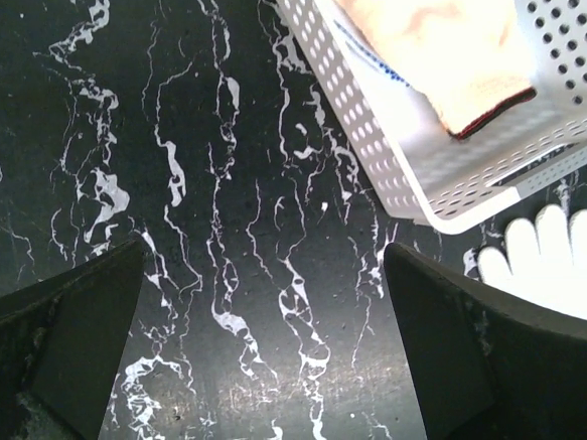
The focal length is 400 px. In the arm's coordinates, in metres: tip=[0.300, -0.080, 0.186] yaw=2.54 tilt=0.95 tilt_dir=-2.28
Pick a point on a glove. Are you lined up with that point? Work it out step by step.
Glove: pixel (439, 22)
Spot straight below the gripper: (234, 241)
Offset right in the picture ≈ 0.154 m
Offset up in the picture ≈ 0.169 m
Picture right, in the arm's axes = (cos(yaw), sin(yaw)) = (cos(2.54), sin(2.54)) = (-0.824, 0.566)
Picture up, in the arm's axes = (-sin(yaw), cos(yaw)) = (-0.566, -0.824)
Move = offset right * picture right + offset up * picture up = 0.154 * (-0.824, 0.566) + 0.169 * (-0.566, -0.824) = (-0.223, -0.052) m
New position = tip + move = (0.300, -0.080) + (-0.223, -0.052) = (0.077, -0.132) m
Length of the move = sqrt((-0.223)^2 + (-0.052)^2) = 0.229 m
Lined up (within 0.02 m)? 0.229 >= 0.02, so no
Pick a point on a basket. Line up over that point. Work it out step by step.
Basket: pixel (441, 182)
Spot straight below the gripper: (234, 241)
Offset right in the picture ≈ 0.176 m
Offset up in the picture ≈ 0.049 m
Picture right, in the arm's axes = (cos(yaw), sin(yaw)) = (cos(2.54), sin(2.54)) = (-0.824, 0.566)
Picture up, in the arm's axes = (-sin(yaw), cos(yaw)) = (-0.566, -0.824)
Move = offset right * picture right + offset up * picture up = 0.176 * (-0.824, 0.566) + 0.049 * (-0.566, -0.824) = (-0.173, 0.059) m
New position = tip + move = (0.300, -0.080) + (-0.173, 0.059) = (0.127, -0.021) m
Length of the move = sqrt((-0.173)^2 + 0.059^2) = 0.183 m
Lined up to begin with (within 0.02 m)? 0.183 >= 0.02, so no
